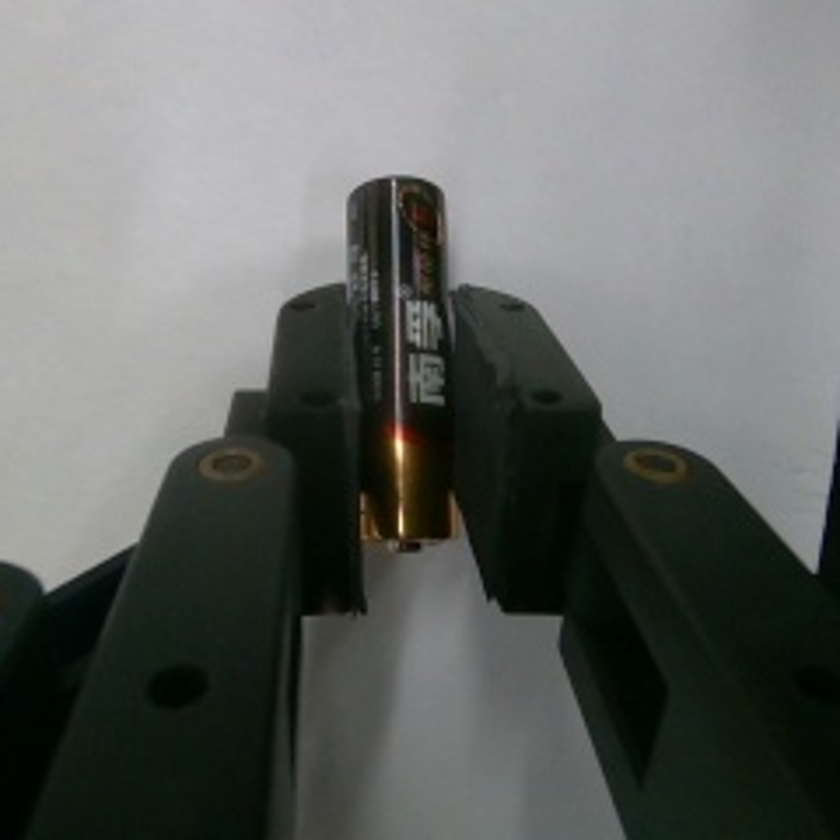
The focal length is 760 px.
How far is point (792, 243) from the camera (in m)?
0.126
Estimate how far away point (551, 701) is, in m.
0.112
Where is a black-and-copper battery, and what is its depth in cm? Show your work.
Pixel: (397, 204)
Edge pixels: (394, 179), (410, 546)
Size in pixels = sqrt((410 - 394)**2 + (546 - 179)**2) = 367 px
Actual size ~ 5.0 cm
Depth = focal length * actual size / size in pixels = 760 * 5.0 / 367 = 10.4 cm
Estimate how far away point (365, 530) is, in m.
0.095
